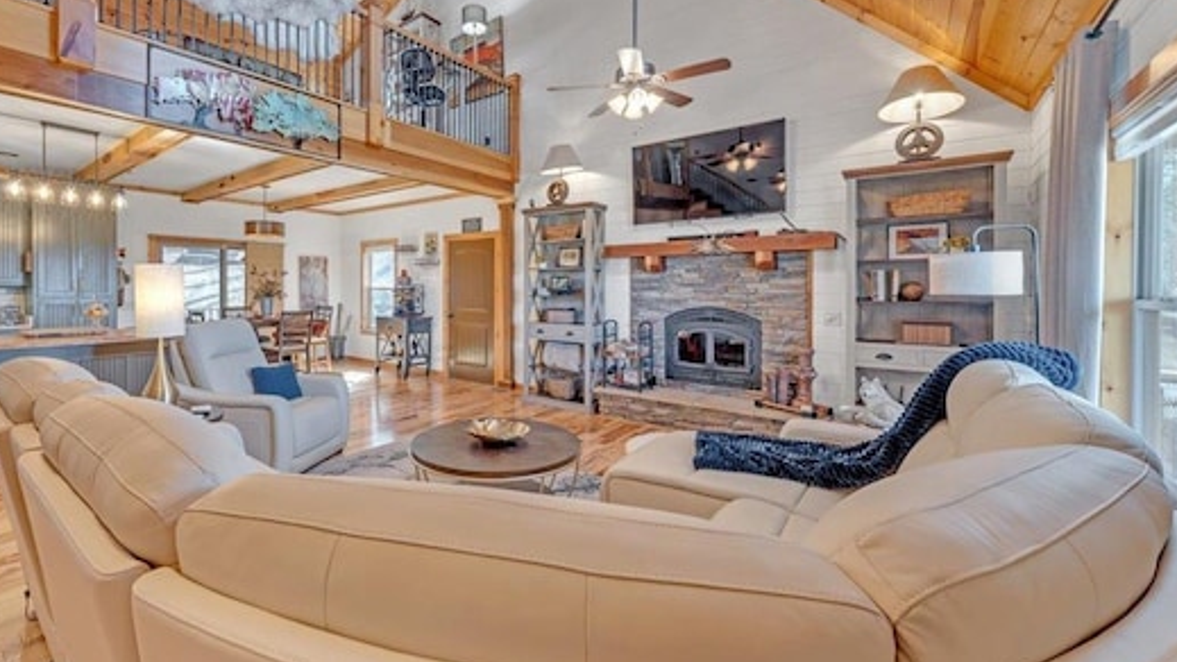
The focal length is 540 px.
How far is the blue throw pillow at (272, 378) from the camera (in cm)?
365.4
